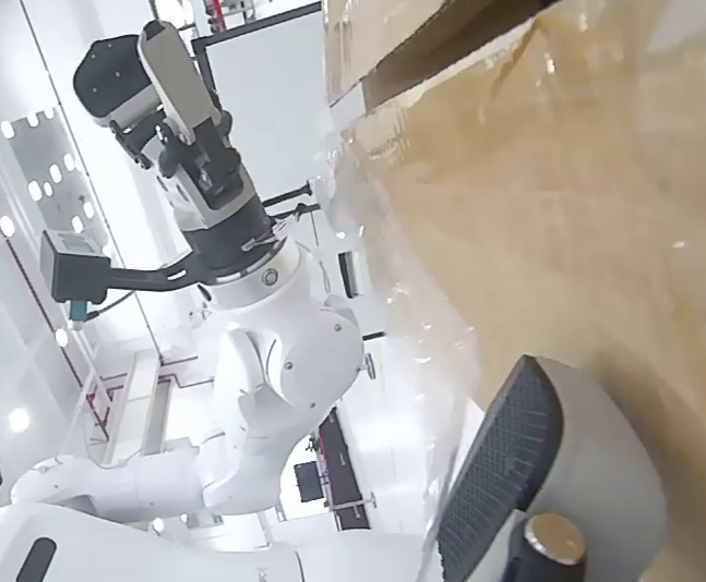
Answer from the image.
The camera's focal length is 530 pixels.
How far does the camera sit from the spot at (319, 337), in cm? 39.1 centimetres
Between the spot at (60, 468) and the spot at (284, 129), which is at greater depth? the spot at (284, 129)
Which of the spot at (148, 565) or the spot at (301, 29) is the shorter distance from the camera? the spot at (148, 565)
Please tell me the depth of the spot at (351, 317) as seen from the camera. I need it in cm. 41.3 centimetres
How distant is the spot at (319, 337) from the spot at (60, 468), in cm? 50.0 centimetres
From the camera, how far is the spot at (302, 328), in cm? 38.3 centimetres
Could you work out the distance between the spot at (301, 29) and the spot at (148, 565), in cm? 91.1 centimetres
